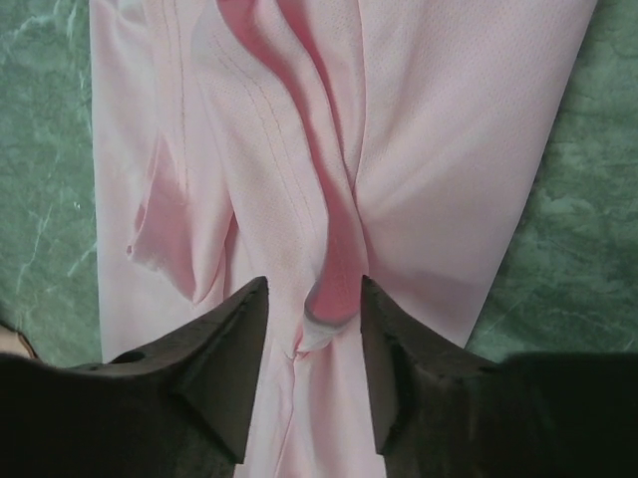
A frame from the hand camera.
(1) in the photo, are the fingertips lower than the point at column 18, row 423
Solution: no
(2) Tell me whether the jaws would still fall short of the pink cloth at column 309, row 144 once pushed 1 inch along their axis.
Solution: yes
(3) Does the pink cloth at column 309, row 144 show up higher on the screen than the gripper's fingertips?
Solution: yes
